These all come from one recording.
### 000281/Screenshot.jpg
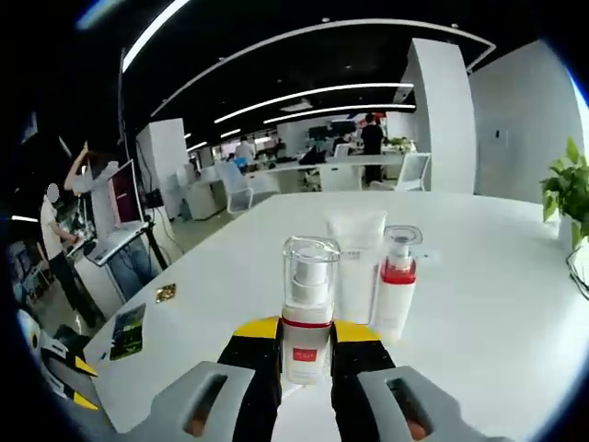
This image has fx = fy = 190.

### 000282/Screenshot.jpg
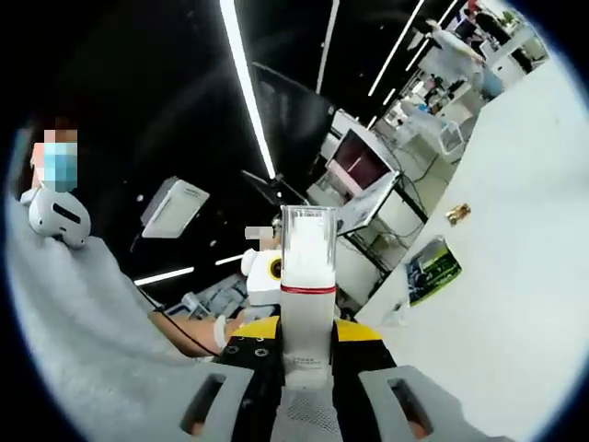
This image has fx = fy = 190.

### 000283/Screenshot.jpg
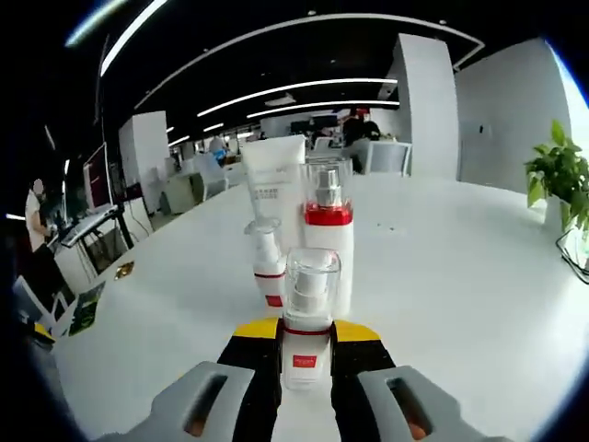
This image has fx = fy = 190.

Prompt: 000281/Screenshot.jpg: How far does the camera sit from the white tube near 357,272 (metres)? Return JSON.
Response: {"result_m": 0.19}

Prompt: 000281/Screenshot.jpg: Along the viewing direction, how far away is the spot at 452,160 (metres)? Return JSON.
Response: {"result_m": 1.90}

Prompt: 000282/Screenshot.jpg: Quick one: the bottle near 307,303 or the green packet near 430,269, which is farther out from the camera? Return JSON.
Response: {"result": "green packet"}

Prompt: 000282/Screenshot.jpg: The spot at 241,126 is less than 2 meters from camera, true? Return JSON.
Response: {"result": false}

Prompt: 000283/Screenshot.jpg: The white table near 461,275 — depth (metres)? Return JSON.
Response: {"result_m": 0.22}

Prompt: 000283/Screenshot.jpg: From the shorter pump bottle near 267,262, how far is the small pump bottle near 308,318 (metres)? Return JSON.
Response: {"result_m": 0.07}

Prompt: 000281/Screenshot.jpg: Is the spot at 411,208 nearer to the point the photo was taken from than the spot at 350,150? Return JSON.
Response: {"result": true}

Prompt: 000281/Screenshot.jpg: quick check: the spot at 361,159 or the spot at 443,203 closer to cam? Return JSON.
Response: {"result": "spot at 443,203"}

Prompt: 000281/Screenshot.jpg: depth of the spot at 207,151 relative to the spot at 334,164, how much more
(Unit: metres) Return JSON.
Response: {"result_m": 2.52}

